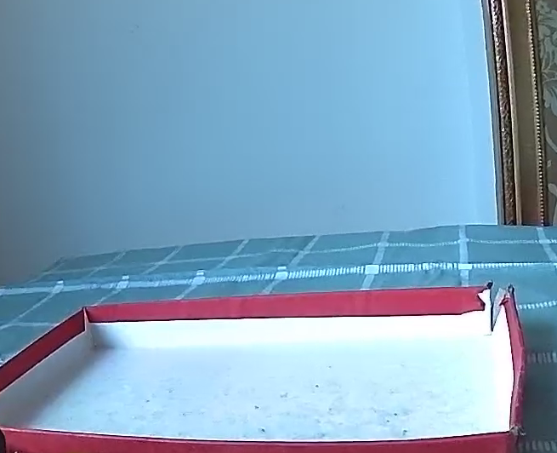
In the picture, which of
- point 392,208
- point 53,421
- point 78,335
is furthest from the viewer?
point 392,208

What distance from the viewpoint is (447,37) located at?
3.110ft

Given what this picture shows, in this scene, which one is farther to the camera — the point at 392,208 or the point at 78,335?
the point at 392,208

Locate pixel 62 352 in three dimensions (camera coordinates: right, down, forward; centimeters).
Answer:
(-16.3, 8.9, 45.2)

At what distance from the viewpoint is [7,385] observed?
38.6 cm

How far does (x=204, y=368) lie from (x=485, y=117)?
0.698 meters

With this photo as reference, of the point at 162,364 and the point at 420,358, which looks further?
the point at 162,364

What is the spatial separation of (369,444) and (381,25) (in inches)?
32.42

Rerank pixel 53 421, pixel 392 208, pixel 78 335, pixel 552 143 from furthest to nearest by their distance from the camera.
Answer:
pixel 392 208
pixel 552 143
pixel 78 335
pixel 53 421

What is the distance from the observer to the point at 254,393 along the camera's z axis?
37.6cm

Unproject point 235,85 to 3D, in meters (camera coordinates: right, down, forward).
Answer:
(-0.070, -0.221, 0.982)

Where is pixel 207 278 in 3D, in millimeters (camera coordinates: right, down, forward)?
(-75, 53, 666)

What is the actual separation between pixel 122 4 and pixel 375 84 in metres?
0.423

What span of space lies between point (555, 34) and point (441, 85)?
0.200 m

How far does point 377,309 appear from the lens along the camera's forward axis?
43.1cm

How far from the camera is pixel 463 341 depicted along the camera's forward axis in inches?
15.85

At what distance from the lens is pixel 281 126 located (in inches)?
38.97

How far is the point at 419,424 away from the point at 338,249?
40.5 centimetres

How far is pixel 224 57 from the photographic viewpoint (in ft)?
3.199

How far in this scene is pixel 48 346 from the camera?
0.438 metres

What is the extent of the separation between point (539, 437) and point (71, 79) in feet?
2.996

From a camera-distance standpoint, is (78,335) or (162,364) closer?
(162,364)

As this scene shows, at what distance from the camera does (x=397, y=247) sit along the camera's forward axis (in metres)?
0.689
